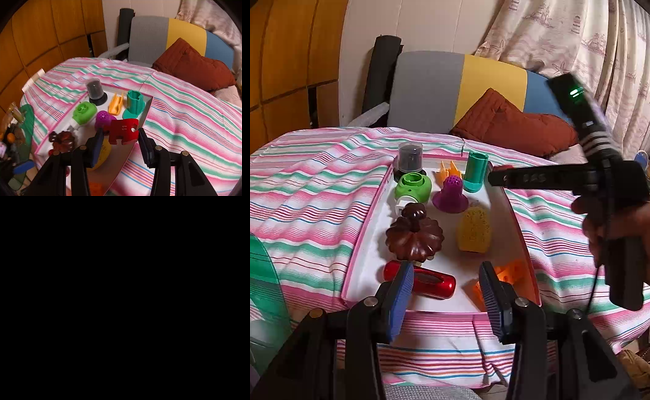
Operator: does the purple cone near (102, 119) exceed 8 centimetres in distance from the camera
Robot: Yes.
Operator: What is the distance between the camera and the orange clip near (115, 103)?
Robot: Around 24.2 centimetres.
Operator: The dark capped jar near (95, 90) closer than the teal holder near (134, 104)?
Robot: No.
